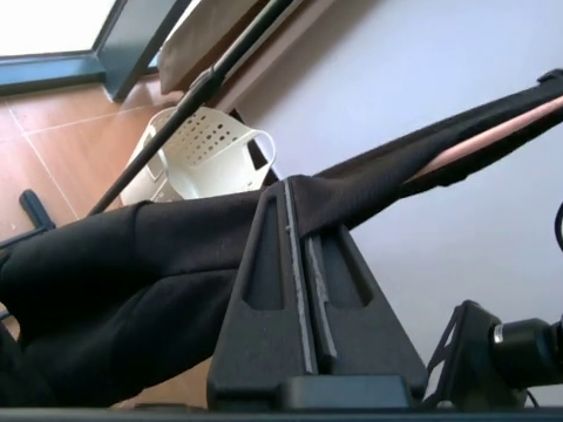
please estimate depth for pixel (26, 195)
100.5 cm or so.
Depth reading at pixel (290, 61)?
Estimated at 143.4 cm.
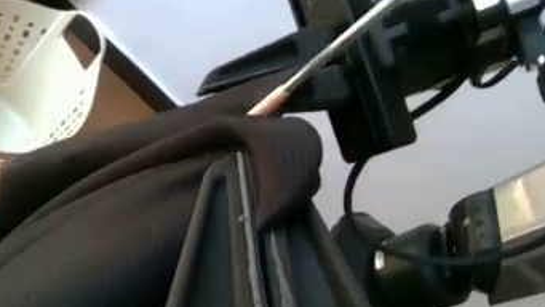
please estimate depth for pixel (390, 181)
148.5 cm or so.
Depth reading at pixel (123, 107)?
Estimated at 156.7 cm.
